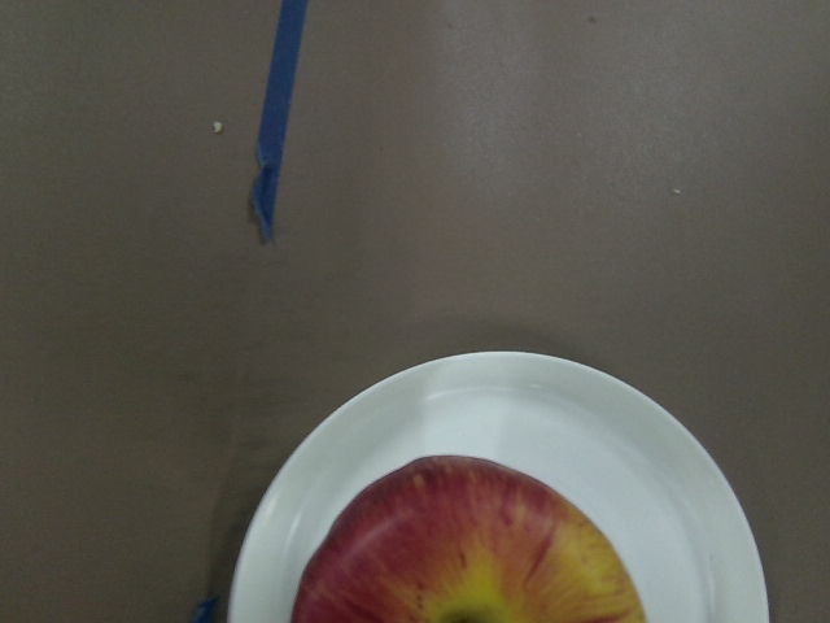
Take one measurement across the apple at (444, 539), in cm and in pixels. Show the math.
Physical size: about 7.5 cm
Opposite edges: (324, 539), (606, 539)
Size in the image = 606 - 324 = 282 px
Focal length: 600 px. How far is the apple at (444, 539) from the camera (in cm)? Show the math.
Depth = focal length * physical size / size in the image = 600 * 7.5 / 282 = 16.0 cm
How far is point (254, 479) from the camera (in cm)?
22.0
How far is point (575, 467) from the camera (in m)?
0.226
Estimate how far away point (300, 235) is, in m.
0.230
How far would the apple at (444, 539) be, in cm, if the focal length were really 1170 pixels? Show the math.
Depth = focal length * physical size / size in the image = 1170 * 7.5 / 282 = 31.1 cm
